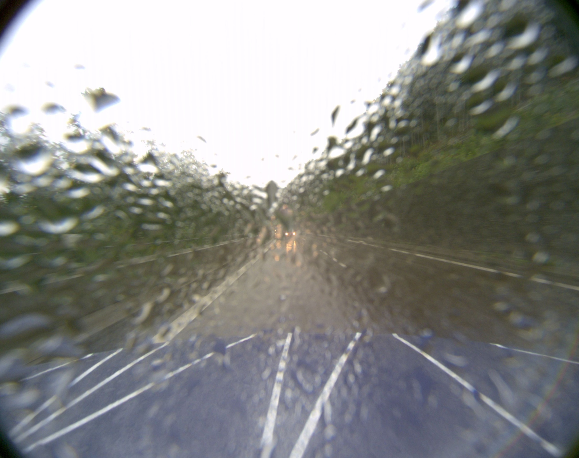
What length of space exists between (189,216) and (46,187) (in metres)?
11.3

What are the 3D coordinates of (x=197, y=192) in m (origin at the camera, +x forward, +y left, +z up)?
(23.60, 10.84, 4.48)

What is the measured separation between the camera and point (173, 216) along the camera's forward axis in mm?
21620

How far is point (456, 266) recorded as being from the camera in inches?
311

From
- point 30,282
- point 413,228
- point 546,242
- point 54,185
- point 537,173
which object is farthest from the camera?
point 54,185

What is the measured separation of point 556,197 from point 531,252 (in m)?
1.83

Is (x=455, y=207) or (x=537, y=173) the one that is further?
(x=455, y=207)

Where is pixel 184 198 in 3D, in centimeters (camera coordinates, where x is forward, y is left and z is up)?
(2214, 1153, 362)

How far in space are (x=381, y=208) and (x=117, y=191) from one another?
1051 inches

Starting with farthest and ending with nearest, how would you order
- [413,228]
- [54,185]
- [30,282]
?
[54,185]
[413,228]
[30,282]

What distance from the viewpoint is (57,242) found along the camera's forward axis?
8591mm

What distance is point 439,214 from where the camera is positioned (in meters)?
11.2

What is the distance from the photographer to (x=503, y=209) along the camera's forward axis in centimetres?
783

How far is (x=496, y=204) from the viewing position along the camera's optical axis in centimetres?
818

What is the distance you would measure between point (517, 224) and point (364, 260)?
543 centimetres

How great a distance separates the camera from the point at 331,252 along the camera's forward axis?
1344 cm

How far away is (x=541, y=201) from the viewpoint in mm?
6678

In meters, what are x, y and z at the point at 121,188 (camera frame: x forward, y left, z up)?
(21.38, 17.78, 4.46)

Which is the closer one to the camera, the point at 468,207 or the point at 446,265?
the point at 446,265

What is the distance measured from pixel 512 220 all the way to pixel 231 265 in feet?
36.4

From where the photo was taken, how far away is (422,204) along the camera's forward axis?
13.2 metres

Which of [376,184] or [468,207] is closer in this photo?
[468,207]

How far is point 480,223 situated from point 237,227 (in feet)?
101
